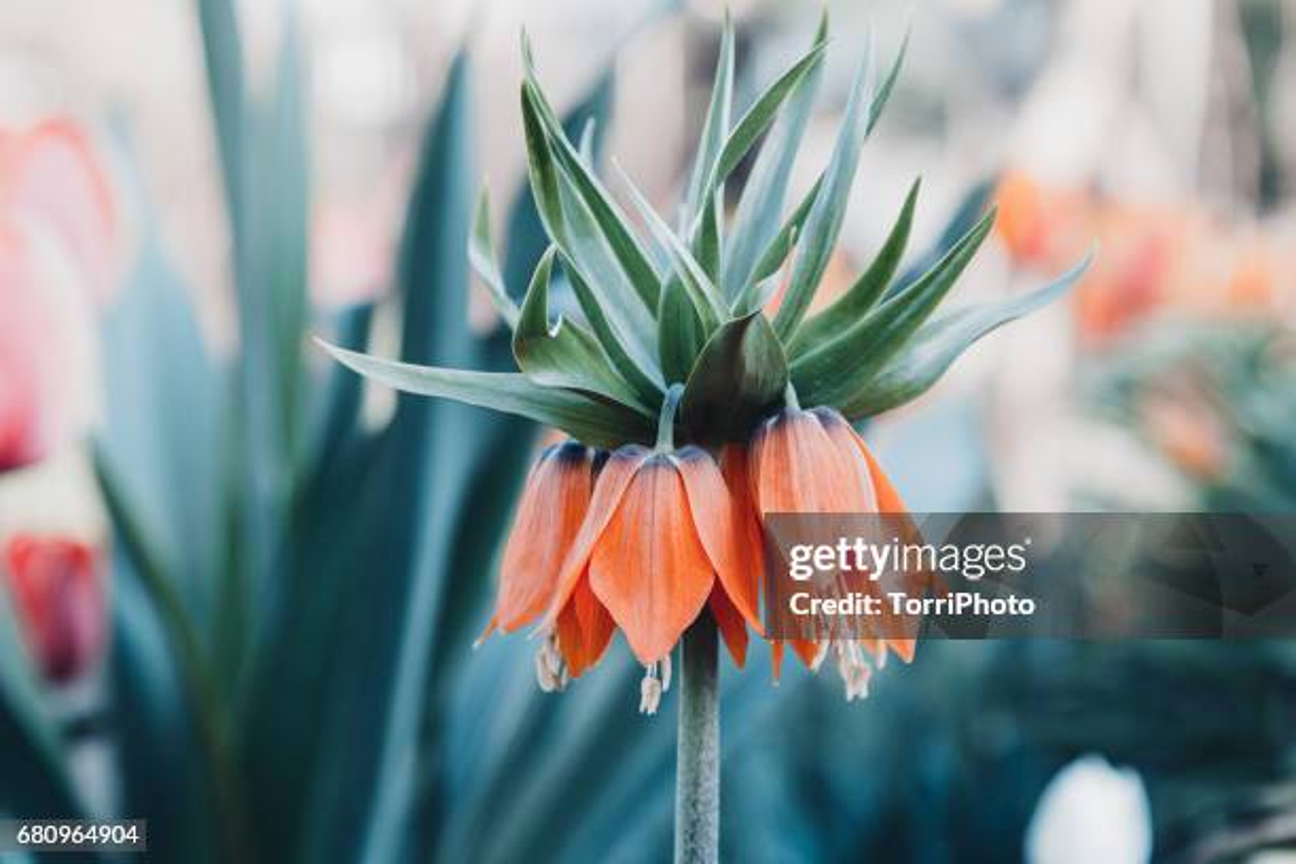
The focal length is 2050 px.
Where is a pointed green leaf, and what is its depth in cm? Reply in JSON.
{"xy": [507, 399], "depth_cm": 48.1}
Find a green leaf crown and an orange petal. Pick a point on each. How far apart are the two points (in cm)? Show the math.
Green leaf crown: pixel (718, 280), depth: about 50.1 cm
Orange petal: pixel (890, 507), depth: about 51.7 cm
Gap in the image plane: about 7.1 cm
Depth gap = 51.7 - 50.1 = 1.6 cm
Straight-line distance = sqrt(gap in the image plane^2 + depth gap^2) = sqrt(7.1^2 + 1.6^2) = 7.3 cm
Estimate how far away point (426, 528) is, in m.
0.670
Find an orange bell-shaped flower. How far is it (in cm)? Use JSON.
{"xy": [659, 547], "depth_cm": 48.4}
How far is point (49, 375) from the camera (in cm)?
74.8
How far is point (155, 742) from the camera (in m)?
0.687
